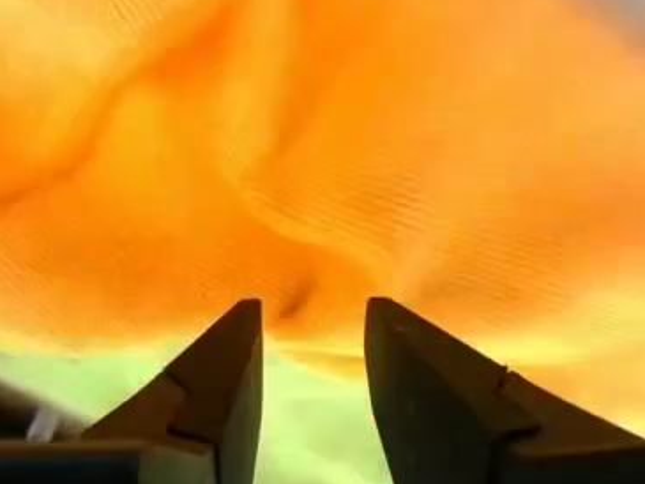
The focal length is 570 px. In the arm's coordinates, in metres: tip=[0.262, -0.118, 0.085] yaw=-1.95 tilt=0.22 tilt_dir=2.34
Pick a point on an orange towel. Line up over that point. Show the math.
Orange towel: at (299, 110)
Where the gripper would land: (312, 201)
Offset right in the picture ≈ -0.004 m
Offset up in the picture ≈ 0.022 m
Picture right, in the arm's axes = (cos(yaw), sin(yaw)) = (cos(-1.95), sin(-1.95)) = (-0.370, -0.929)
Picture up, in the arm's axes = (-sin(yaw), cos(yaw)) = (0.929, -0.370)
Move = offset right × picture right + offset up × picture up = -0.004 × (-0.370, -0.929) + 0.022 × (0.929, -0.370) = (0.022, -0.004) m
Target = tip + move = (0.262, -0.118) + (0.022, -0.004) = (0.284, -0.122) m
Distance to move = √(0.022² + (-0.004)²) = 0.022 m
Already lined up (within 0.02 m)? 0.022 ≥ 0.02, so no
